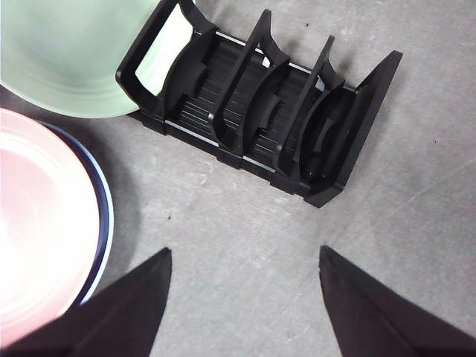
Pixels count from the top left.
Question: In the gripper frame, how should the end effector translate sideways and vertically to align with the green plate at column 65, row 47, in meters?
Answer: left 0.143, up 0.071

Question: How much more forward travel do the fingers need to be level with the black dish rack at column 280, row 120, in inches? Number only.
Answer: 8.4

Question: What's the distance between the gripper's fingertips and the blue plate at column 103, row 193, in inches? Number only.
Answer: 7.9

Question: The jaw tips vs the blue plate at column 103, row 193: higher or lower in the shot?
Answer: lower

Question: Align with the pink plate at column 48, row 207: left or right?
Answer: left

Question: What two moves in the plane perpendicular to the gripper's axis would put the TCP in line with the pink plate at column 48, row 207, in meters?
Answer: left 0.174, down 0.061

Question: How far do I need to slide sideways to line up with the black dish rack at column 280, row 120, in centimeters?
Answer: right 3.4

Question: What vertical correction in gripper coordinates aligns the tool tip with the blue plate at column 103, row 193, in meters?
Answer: down 0.044

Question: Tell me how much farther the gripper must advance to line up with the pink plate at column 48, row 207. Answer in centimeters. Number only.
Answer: 16.5

